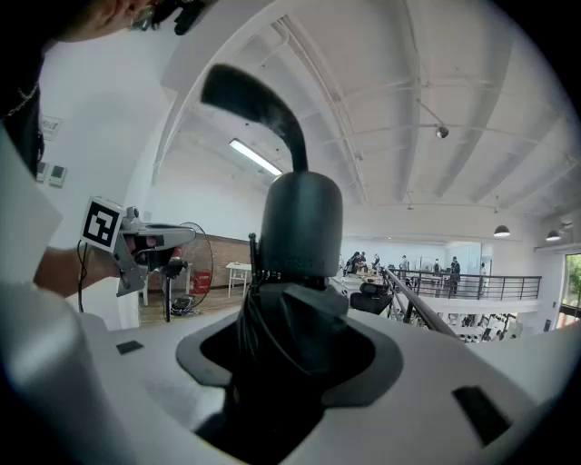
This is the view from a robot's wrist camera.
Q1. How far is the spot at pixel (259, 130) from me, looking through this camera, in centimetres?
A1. about 193.2 centimetres

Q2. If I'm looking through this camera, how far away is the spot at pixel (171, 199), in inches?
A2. about 82.1 inches

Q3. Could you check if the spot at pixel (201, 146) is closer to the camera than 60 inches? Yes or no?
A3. no

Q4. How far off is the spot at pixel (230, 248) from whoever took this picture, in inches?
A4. about 127.7 inches

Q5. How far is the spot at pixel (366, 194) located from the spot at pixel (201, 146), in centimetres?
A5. about 451.1 centimetres

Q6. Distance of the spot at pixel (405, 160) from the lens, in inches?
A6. about 87.0 inches

